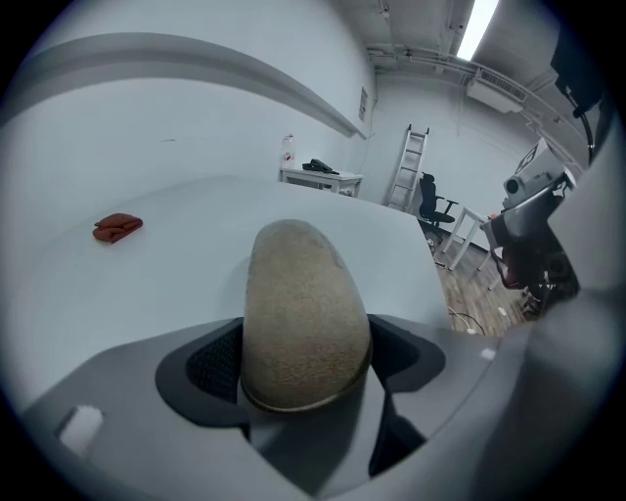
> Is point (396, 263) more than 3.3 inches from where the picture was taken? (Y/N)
Y
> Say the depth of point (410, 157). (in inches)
About 96.3 inches from the camera.
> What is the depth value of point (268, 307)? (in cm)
I'd estimate 6.9 centimeters.
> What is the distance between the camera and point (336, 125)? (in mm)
Around 1728 millimeters.
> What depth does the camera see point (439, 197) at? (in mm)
It's about 2233 millimeters away.
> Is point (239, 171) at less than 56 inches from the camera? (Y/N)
Y
